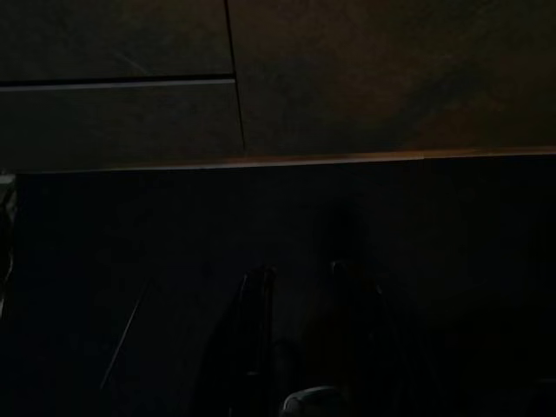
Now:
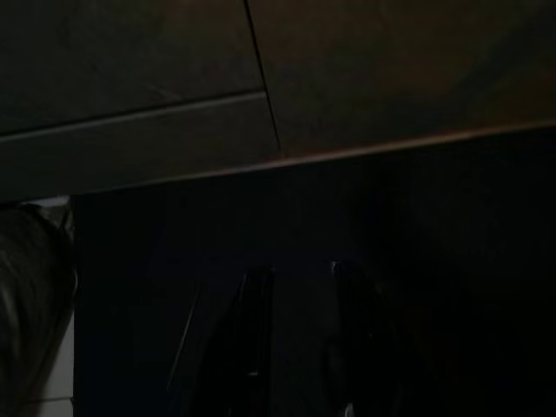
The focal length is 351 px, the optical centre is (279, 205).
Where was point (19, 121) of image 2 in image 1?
out of view
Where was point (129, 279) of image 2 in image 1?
[70, 267]
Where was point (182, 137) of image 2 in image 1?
[145, 119]
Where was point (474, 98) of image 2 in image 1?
[428, 117]
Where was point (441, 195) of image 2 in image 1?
[394, 210]
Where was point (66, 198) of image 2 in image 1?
[11, 177]
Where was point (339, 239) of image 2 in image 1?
[293, 244]
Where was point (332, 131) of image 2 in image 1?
[296, 133]
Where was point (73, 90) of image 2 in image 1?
[34, 45]
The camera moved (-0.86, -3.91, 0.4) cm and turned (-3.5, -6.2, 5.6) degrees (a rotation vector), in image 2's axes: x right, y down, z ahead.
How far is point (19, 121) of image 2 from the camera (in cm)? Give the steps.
Same point in image 1: out of view, so can't triangulate
Depth by eye ≈ 39.5 cm
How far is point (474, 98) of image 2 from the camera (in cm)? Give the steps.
Same point in image 1: (428, 117)
Lens distortion: small
With the camera's turn undone = (428, 117) rotated by (3.5, 6.2, -5.6) degrees = (467, 71)
Parallax in y = 71 − 98 = -27 px
Pixels from centre = 71 − 205 = -134 px
Depth = (focal length × move down − pixels from centre × move ahead) ÷ parallax = (351 × (-3.91) − (-134) × 0.4) ÷ (-27) = (-1372.41 − (-53.6)) ÷ (-27) = -1318.81 ÷ (-27) = 48.8 cm
